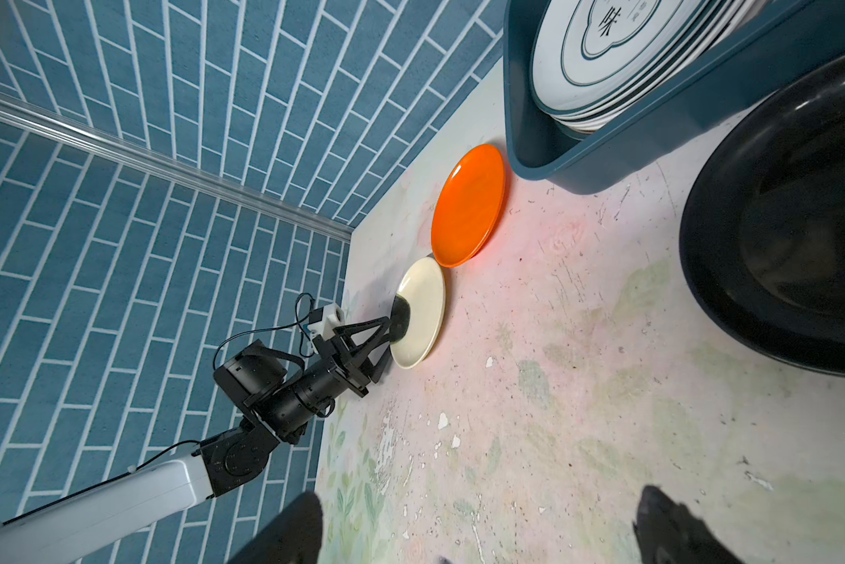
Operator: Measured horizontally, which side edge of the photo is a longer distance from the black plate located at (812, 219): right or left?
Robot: left
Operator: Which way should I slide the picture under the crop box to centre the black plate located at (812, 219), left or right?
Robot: left
